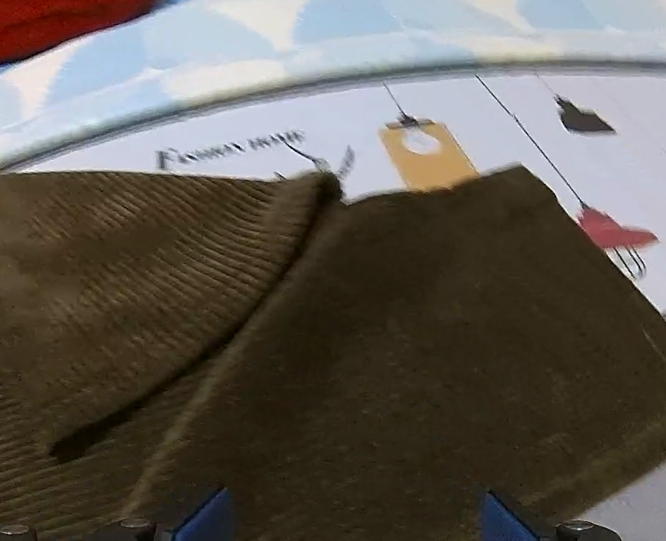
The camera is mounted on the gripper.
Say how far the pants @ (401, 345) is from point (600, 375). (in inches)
4.6 inches
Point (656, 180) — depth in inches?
16.5 inches
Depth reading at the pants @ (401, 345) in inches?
12.1 inches
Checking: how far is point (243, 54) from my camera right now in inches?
22.6 inches
